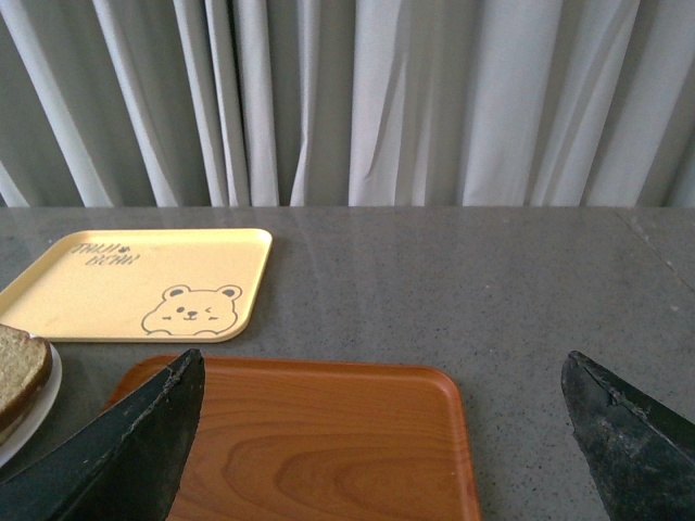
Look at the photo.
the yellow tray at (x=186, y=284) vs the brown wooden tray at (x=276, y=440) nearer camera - The brown wooden tray.
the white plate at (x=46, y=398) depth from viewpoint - 14 inches.
